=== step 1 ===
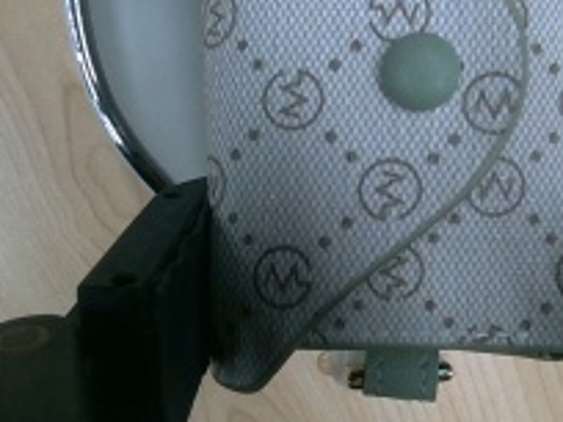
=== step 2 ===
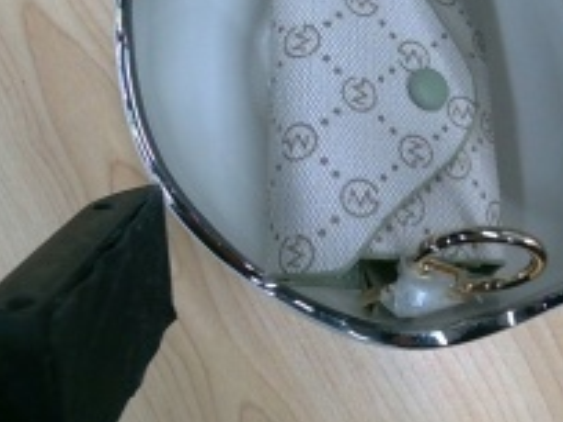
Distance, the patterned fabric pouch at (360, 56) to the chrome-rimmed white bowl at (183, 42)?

approx 5.0 cm

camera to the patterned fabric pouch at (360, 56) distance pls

I'd estimate 13.5 cm.

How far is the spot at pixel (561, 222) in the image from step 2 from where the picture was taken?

The spot at pixel (561, 222) in the image from step 2 sits about 13.6 cm away.

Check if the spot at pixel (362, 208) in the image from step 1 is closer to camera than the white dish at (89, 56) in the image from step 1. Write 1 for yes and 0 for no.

1

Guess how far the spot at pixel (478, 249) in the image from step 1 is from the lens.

Around 8.1 cm.

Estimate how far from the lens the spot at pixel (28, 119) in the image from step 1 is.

I'd say 18.6 cm.

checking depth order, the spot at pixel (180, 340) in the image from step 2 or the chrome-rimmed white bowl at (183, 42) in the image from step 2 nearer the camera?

The chrome-rimmed white bowl at (183, 42) in the image from step 2 is nearer.

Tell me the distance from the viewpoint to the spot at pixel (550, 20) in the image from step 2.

I'd estimate 14.8 cm.

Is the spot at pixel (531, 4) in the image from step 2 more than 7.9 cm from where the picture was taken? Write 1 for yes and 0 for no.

1

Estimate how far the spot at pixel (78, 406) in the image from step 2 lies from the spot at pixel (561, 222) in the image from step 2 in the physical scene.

11.2 cm or so.

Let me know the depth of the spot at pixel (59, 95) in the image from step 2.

20.1 cm, roughly.

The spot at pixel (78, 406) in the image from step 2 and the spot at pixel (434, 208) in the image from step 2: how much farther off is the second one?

I'd say 6.2 cm.

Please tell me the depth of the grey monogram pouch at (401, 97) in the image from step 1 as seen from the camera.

It's about 7.8 cm away.

